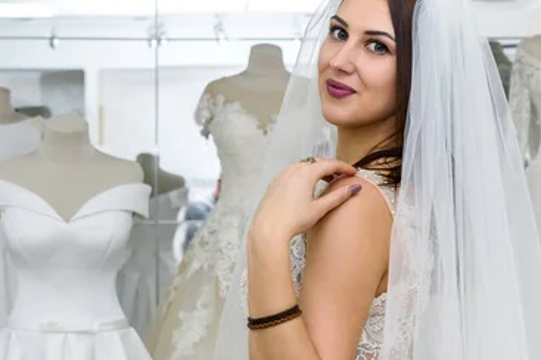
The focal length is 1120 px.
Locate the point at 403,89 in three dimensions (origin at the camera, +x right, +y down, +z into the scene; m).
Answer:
(0.20, -0.14, 1.71)

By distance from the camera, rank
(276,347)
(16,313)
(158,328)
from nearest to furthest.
(276,347) < (16,313) < (158,328)

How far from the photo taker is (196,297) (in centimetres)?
355

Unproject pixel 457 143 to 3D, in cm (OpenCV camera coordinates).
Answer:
(29, -6, 172)

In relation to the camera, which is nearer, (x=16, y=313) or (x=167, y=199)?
(x=16, y=313)

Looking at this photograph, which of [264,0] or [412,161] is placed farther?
[264,0]

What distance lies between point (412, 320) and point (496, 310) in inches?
5.2

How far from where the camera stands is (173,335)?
3539 millimetres

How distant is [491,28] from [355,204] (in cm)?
260

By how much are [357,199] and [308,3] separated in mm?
2545

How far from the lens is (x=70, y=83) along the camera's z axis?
4042 millimetres

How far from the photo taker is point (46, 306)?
3.09 meters

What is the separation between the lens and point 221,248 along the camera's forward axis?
3.53 metres

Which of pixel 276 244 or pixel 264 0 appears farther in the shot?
pixel 264 0

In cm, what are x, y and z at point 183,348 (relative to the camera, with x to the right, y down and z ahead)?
(-27, 53, 350)

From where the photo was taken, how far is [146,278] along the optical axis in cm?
405

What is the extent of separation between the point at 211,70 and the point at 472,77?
93.8 inches

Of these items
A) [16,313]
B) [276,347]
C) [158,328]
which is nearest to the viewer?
[276,347]

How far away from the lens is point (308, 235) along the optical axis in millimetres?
1655

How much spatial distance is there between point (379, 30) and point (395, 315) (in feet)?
1.41

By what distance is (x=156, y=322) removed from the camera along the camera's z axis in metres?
3.73

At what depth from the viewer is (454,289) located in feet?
5.54

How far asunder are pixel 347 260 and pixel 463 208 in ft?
0.80
